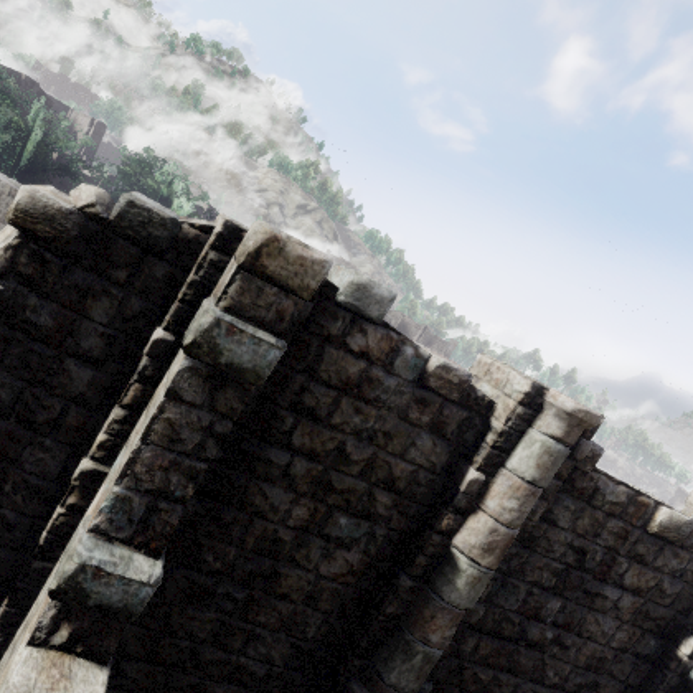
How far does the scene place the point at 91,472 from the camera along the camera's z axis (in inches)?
221

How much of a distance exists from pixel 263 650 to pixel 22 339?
5.09 metres

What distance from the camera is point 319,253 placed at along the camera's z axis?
494cm

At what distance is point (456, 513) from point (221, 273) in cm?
431

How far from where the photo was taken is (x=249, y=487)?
21.4ft

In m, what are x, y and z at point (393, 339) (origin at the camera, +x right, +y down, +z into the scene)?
(0.55, -0.10, 6.55)

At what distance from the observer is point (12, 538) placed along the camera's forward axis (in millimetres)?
5889

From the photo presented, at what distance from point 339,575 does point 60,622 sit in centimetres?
357

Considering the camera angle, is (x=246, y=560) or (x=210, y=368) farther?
(x=246, y=560)

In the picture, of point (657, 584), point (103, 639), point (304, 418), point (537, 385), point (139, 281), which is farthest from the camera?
point (657, 584)

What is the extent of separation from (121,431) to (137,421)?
21 cm

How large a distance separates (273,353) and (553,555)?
5.63 m

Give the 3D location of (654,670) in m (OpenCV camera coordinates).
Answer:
(4.81, 5.10, 9.06)

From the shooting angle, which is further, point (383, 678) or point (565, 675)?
point (565, 675)

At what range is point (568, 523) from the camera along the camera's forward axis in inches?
314

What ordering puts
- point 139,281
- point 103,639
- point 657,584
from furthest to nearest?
point 657,584 → point 139,281 → point 103,639

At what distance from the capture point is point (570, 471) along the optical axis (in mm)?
7391

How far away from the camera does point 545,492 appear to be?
7.37 m

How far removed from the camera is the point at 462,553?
277 inches

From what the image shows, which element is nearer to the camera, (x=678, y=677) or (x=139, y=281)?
(x=139, y=281)

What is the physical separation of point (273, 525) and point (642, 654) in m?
6.52

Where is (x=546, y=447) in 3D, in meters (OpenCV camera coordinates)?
(2.46, 1.25, 6.87)

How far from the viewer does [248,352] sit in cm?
486
